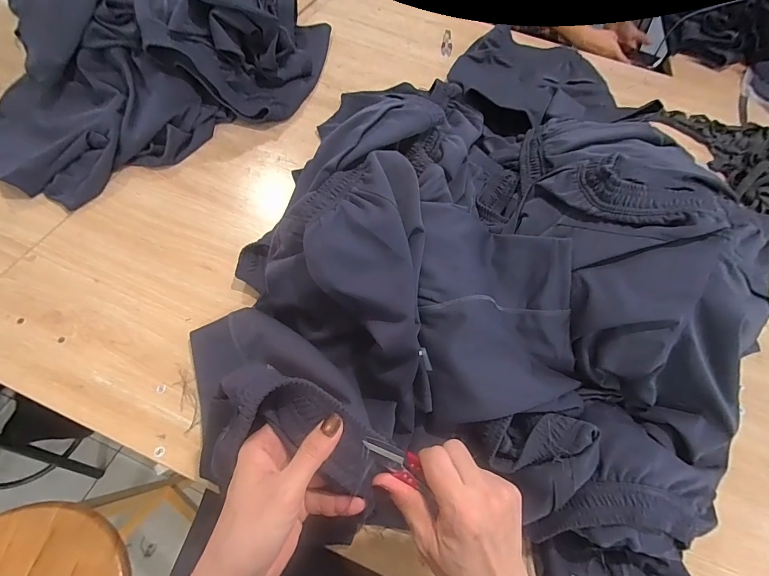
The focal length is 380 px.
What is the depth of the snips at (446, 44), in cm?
92.8
